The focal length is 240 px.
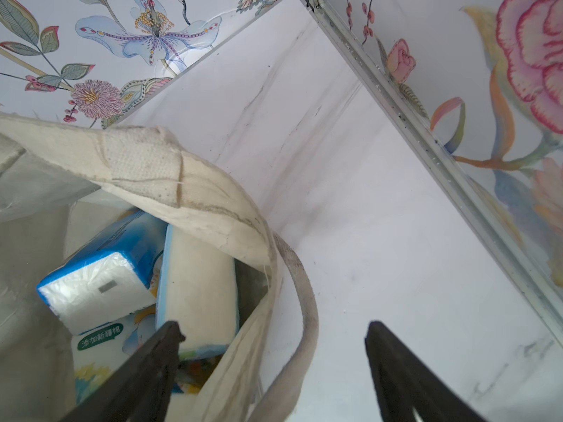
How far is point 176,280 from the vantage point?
168 mm

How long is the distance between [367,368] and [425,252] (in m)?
0.139

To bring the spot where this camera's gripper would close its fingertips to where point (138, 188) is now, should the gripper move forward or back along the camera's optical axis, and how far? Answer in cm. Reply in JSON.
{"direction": "forward", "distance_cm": 2.3}

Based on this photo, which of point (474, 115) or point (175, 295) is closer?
point (175, 295)

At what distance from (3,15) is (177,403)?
0.540 meters

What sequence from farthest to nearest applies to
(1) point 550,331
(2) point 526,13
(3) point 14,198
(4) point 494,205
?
1. (4) point 494,205
2. (1) point 550,331
3. (2) point 526,13
4. (3) point 14,198

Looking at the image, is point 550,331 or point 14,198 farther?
point 550,331

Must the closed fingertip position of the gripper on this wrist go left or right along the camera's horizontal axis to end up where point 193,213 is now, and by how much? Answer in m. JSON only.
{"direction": "left", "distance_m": 0.045}

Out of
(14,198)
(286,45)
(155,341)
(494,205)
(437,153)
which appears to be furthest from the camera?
(286,45)

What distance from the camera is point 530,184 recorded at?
0.247 metres

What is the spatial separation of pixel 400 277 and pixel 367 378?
0.110 m

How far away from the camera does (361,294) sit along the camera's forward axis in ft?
0.955

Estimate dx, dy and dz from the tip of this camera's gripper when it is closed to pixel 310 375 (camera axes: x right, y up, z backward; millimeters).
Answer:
(37, -134, -192)

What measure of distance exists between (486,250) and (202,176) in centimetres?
30.7

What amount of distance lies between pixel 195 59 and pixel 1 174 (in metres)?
0.449

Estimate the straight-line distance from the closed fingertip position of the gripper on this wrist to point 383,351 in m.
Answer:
0.040

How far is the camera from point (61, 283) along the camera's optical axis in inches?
8.00

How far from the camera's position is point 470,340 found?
10.07 inches

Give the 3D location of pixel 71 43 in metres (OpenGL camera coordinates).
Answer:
(-0.360, 0.268, -0.378)

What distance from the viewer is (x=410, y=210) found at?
0.295m

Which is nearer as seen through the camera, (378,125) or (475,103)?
(475,103)

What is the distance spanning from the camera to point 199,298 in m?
0.166

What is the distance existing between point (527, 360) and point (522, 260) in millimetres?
93

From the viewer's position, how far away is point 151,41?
428mm

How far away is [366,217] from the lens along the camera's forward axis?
1.006 feet

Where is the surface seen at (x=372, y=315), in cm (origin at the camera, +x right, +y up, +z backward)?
(10.5, -11.3, -28.3)

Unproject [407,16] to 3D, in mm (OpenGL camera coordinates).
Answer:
(152, 221, -284)
